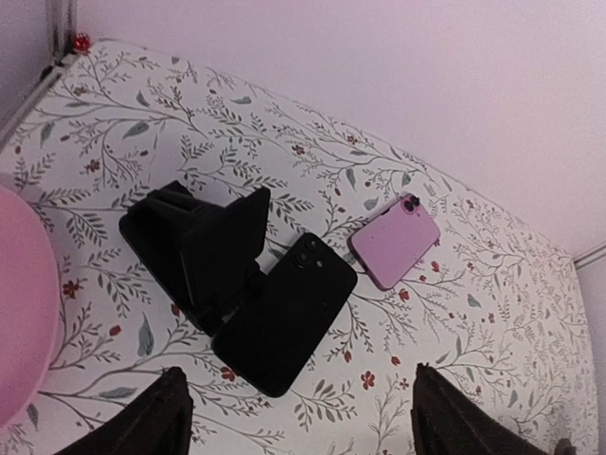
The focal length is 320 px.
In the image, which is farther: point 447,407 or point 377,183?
point 377,183

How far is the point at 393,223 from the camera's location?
36.8 centimetres

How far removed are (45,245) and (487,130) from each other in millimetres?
531

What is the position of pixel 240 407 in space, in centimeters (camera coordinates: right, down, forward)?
(-4.5, 14.0, 21.6)

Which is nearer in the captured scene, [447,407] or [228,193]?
[447,407]

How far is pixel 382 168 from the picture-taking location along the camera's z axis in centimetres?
41.9

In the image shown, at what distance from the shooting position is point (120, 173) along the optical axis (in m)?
0.259

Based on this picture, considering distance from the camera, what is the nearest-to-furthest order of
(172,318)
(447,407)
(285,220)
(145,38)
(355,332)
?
(447,407) < (172,318) < (355,332) < (285,220) < (145,38)

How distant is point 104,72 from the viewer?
0.300 meters

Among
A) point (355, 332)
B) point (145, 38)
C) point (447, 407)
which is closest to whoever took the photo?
point (447, 407)

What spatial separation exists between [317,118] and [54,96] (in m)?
0.324

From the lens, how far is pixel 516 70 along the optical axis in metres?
0.319

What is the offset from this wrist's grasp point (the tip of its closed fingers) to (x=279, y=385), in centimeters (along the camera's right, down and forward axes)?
(-1.6, 7.6, 13.9)

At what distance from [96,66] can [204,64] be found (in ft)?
0.458

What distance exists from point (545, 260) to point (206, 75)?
721 millimetres

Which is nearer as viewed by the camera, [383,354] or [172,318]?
[172,318]

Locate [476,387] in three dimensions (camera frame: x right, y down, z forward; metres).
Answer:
(0.216, 0.200, 0.319)

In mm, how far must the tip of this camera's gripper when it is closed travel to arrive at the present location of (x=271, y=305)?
171

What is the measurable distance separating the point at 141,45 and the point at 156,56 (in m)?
0.031

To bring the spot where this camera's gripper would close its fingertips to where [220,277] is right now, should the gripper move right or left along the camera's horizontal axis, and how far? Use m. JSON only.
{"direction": "left", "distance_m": 0.052}

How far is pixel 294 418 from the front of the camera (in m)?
0.228

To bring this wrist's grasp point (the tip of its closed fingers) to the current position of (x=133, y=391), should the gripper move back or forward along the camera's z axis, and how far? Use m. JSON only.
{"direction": "forward", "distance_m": 0.095}

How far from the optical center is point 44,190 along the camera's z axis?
0.219m

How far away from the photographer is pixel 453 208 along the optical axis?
45.7 centimetres

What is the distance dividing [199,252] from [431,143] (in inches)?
15.68

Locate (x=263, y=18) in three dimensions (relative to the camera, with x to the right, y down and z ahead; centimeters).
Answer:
(-4.1, -23.1, 31.5)

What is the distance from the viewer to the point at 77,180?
0.778 ft
